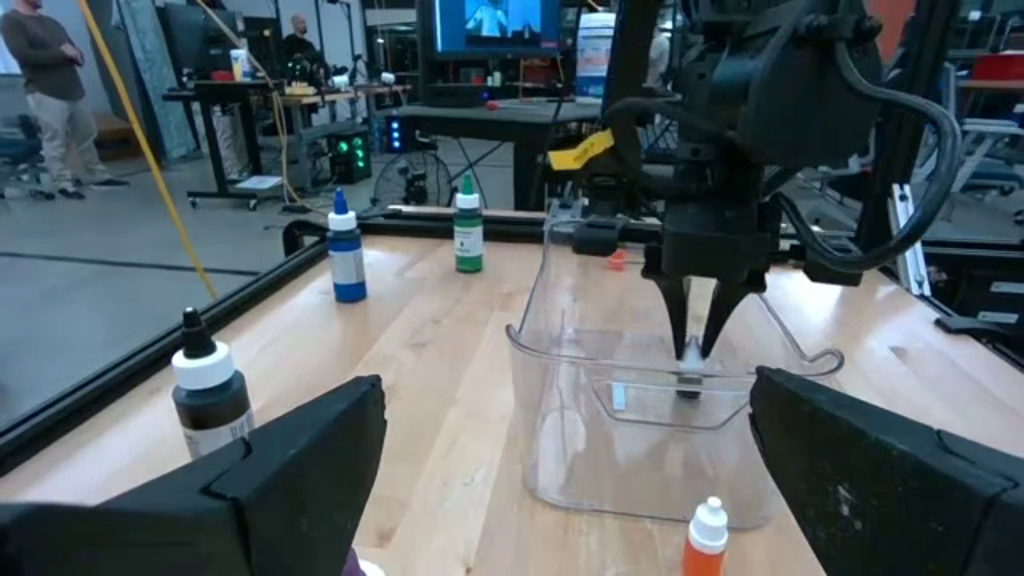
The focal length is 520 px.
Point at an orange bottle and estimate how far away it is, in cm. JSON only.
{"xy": [709, 525], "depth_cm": 23.4}
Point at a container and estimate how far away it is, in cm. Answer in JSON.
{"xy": [634, 448], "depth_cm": 28.1}
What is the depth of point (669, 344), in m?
0.47
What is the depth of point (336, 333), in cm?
48.5
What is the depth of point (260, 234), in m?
3.27
